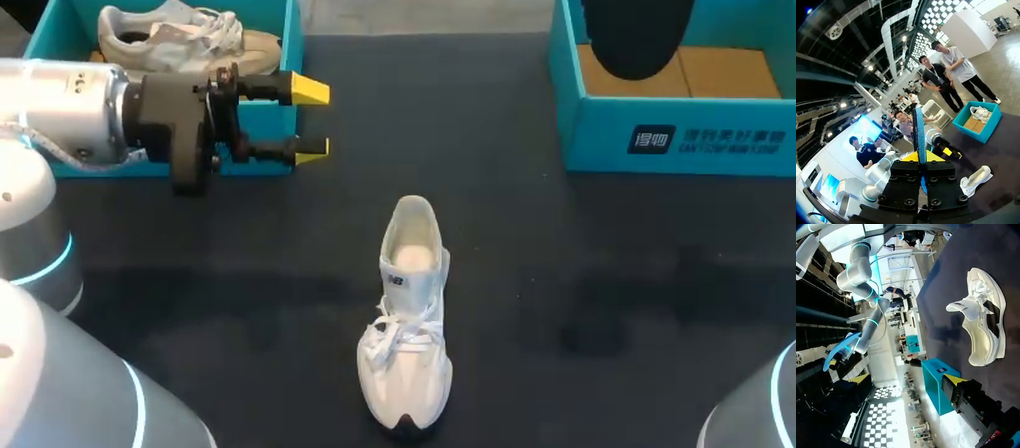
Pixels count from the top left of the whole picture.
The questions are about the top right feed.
Q: what is distance of the surface at <990, 52> to the camera
Use m. No need to be exact.
A: 2.9 m.
Q: Could you estimate how far the surface at <901, 37> is from the camera in m? No need to be exact.
A: 4.6 m.
Q: For this image, determine the depth of the surface at <944, 89>. Use m. No need to be exact.
A: 2.0 m.
Q: Along the viewing direction, how far away is the surface at <865, 122> in m? No need to be exact.
A: 2.3 m.
